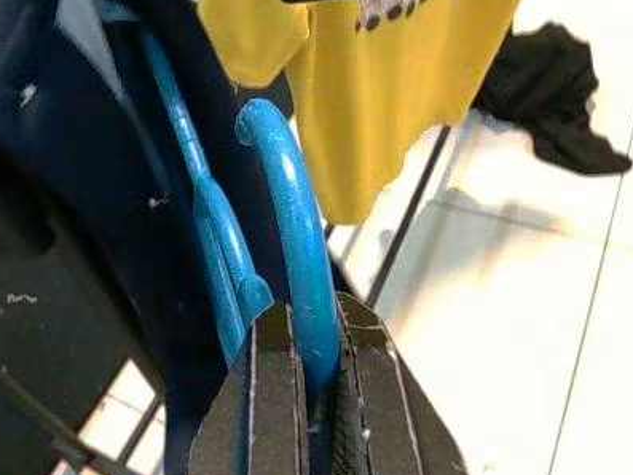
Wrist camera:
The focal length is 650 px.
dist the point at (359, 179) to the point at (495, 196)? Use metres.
My estimate is 0.425 metres.
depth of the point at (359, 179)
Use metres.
I'd say 0.837 metres.
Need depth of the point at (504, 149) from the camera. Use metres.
Around 1.243 metres.
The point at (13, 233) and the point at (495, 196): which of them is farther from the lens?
The farther one is the point at (495, 196).
